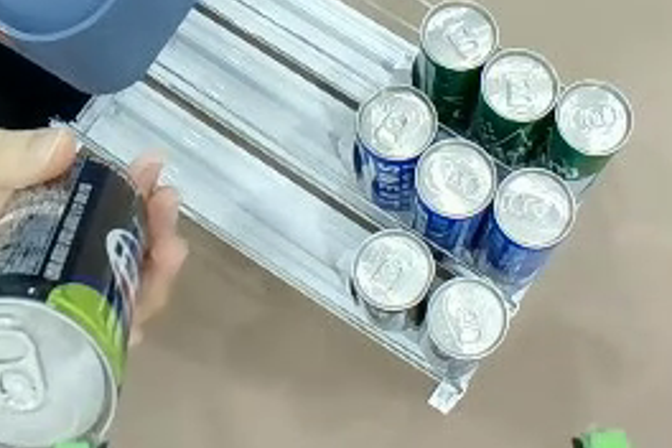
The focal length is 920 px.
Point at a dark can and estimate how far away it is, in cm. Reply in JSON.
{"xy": [456, 29], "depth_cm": 59.9}
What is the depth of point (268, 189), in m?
0.711
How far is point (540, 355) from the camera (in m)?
0.674
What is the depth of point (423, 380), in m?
0.673
